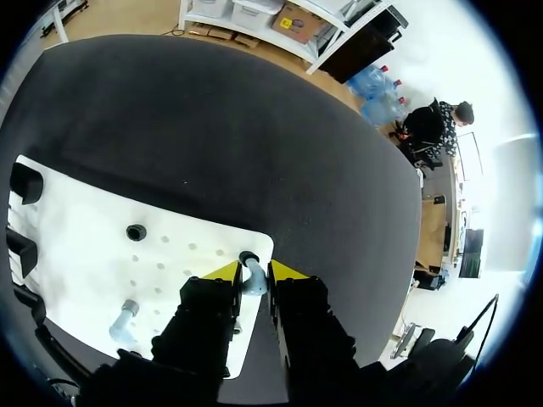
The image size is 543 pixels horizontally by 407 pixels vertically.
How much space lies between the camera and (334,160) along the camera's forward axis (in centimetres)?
17.6

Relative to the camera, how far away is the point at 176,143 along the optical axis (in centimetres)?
12.1

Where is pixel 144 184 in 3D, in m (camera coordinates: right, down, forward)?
(-0.084, -0.010, 0.110)

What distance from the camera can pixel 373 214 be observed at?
0.638ft

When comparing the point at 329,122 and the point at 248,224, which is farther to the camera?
the point at 329,122

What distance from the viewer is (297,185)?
15.5 cm

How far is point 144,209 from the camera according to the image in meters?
0.103

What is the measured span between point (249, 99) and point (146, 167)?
0.106 m

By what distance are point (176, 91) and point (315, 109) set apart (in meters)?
0.142

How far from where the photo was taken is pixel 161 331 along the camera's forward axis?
0.306ft

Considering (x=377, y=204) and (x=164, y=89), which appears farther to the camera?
(x=377, y=204)

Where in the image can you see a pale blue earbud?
(253, 276)

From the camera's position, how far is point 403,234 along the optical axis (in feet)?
0.752

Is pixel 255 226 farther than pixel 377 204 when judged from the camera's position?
No

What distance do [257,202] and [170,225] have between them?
0.067 metres

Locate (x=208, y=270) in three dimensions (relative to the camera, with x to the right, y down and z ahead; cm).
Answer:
(-3.7, 5.0, 11.4)

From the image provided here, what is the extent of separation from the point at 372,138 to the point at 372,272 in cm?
18.6

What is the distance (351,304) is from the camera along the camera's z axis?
0.171 metres
